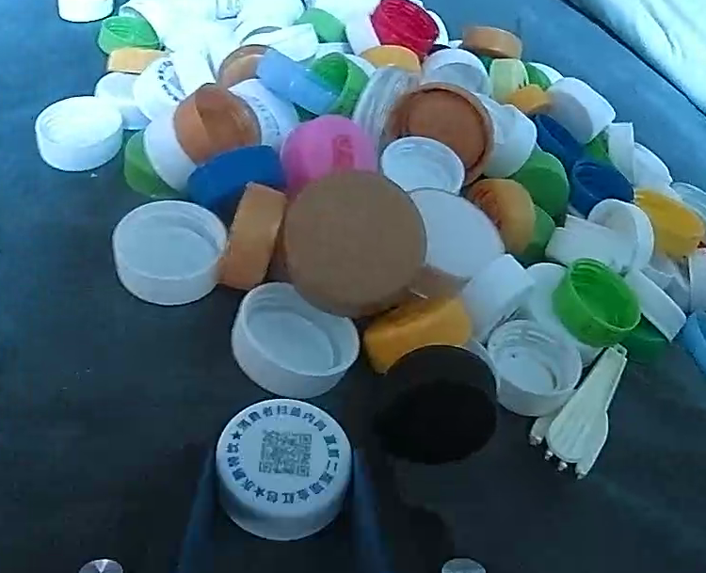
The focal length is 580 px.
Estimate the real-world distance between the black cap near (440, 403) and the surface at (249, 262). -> approx. 6.0 centimetres
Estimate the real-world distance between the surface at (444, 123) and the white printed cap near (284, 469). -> approx. 14.1 centimetres
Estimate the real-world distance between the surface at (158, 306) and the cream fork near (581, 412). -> approx. 12.6 centimetres
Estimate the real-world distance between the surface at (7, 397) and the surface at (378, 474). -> approx. 9.2 centimetres
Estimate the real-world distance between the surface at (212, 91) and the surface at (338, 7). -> approx. 9.9 centimetres
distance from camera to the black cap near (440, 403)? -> approx. 13.5 centimetres
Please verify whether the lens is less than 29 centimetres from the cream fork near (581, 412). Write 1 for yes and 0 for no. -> 1
